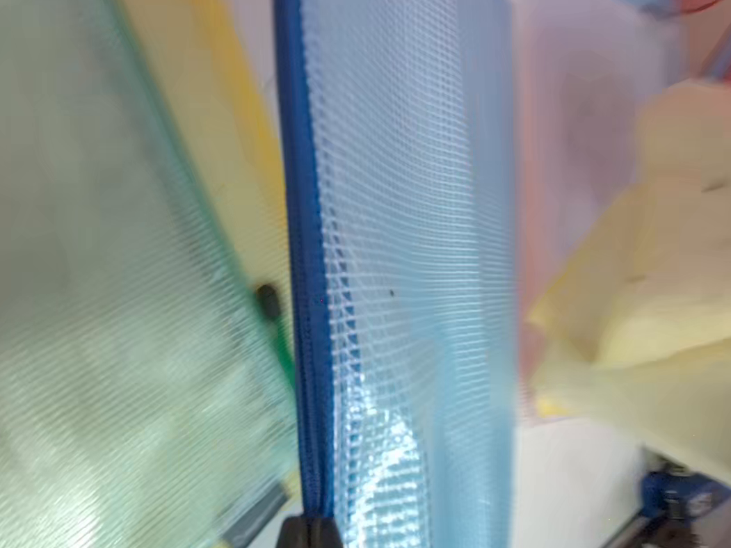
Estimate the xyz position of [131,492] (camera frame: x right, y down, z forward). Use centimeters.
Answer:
(-9.6, 8.4, 17.8)

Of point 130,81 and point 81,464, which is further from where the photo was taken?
point 130,81

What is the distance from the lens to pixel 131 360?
18.2 centimetres

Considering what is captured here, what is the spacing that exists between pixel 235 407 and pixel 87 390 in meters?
0.07

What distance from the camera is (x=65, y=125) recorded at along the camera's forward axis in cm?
17.1

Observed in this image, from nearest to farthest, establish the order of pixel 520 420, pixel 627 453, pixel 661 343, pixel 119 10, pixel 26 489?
pixel 26 489 → pixel 119 10 → pixel 661 343 → pixel 520 420 → pixel 627 453

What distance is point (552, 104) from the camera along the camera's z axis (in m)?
0.40

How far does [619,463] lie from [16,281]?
18.29 inches

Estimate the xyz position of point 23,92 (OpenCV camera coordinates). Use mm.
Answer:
(-130, -65, 162)

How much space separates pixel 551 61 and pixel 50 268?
38.8 cm

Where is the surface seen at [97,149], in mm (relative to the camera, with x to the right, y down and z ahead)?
(-110, -48, 178)

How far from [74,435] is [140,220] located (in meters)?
0.09

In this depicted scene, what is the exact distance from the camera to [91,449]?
17.0cm

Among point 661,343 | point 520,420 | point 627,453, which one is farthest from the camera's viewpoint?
point 627,453

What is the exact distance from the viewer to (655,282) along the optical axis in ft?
0.71

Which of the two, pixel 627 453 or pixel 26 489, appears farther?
pixel 627 453

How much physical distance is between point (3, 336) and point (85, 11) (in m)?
0.13

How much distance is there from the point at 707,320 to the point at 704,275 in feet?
0.06

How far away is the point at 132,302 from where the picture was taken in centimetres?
18.3

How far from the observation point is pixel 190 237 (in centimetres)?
20.1

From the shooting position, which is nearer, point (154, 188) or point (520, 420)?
point (154, 188)

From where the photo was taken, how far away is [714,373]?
0.747 feet

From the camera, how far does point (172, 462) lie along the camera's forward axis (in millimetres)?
190
